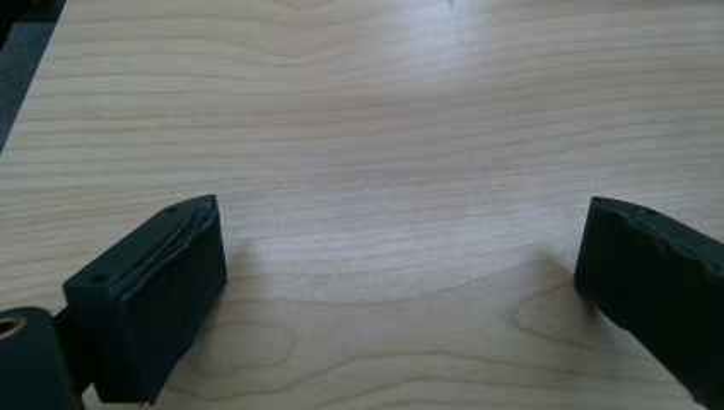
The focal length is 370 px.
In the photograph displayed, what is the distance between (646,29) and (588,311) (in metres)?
0.11

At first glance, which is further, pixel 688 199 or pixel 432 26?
pixel 432 26

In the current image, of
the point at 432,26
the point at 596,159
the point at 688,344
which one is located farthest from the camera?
the point at 432,26

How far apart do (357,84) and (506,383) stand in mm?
100

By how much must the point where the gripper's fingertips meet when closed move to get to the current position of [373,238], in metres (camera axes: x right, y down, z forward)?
(-0.007, 0.007, -0.007)

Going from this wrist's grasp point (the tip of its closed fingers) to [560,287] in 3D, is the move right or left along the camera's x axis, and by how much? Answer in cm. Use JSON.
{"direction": "right", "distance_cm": 4.3}

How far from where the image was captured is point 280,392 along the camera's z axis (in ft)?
0.29

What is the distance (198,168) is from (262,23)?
0.07 meters

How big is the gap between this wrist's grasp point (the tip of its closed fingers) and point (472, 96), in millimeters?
49

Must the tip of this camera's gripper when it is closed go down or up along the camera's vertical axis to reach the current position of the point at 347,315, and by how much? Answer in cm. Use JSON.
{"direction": "down", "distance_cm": 2.7}

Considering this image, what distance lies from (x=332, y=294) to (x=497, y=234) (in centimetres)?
4.9

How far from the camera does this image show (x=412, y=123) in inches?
4.74

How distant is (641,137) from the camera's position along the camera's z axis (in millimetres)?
117

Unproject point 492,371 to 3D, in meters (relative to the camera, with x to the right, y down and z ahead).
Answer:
(0.032, 0.041, 0.090)

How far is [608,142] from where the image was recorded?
11.6cm

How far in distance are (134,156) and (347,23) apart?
8.9 cm

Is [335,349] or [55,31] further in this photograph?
[55,31]

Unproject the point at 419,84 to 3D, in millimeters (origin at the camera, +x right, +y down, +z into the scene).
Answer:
(20, -42, 127)

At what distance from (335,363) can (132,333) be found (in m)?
0.05

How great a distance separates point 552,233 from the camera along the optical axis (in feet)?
0.34

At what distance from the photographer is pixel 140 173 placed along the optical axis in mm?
115

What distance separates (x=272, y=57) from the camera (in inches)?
5.25

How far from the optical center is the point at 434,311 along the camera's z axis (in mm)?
96

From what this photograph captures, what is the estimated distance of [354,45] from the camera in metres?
0.14

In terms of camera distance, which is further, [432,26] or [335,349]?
[432,26]

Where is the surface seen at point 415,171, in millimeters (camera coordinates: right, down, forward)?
(16, -10, 113)

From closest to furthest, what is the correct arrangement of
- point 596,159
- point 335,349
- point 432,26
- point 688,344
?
point 688,344 → point 335,349 → point 596,159 → point 432,26
